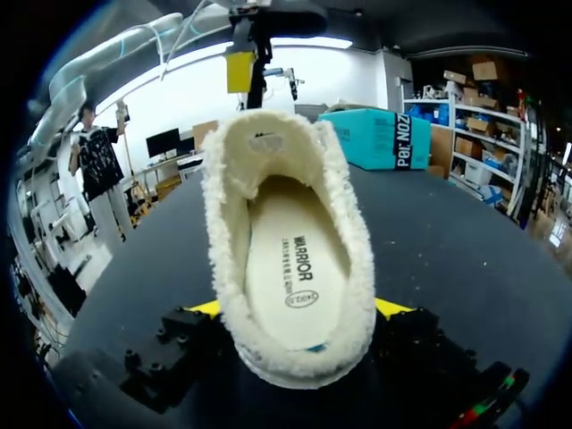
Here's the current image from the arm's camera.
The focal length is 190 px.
Input: What's the range from the camera to the insole at pixel (286,268) (centimeters)? Digits only.
Output: 10.7
Input: How far back from the lens is point (332,285) (centimeters)? Digits only.
Output: 9.2
Input: Need the closer of point (209,99) and point (251,315) to the camera.
Output: point (251,315)
Input: Quick check: how far is the insole at pixel (286,268) from point (332,285) (centimeters)? Digits only.
Output: 2.9
